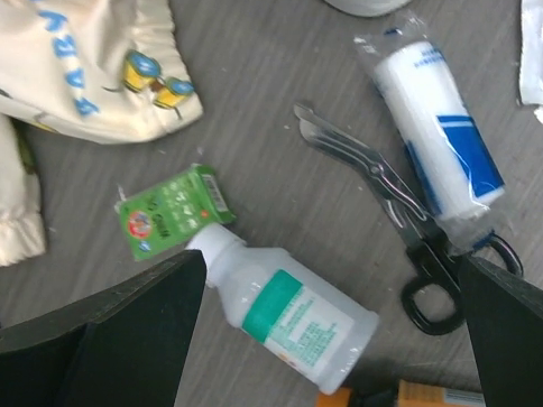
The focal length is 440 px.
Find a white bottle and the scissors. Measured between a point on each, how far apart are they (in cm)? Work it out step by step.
White bottle: at (275, 299), depth ≈ 20.3 cm
Scissors: at (428, 243), depth ≈ 22.5 cm
Difference in the image plane ≈ 7.9 cm
Depth difference = 22.5 - 20.3 = 2.2 cm
Distance = √(difference in the image plane² + depth difference²) = √(7.9² + 2.2²) = 8.2 cm
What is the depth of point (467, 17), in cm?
21.8
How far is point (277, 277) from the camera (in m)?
0.207
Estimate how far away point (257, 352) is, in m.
0.254
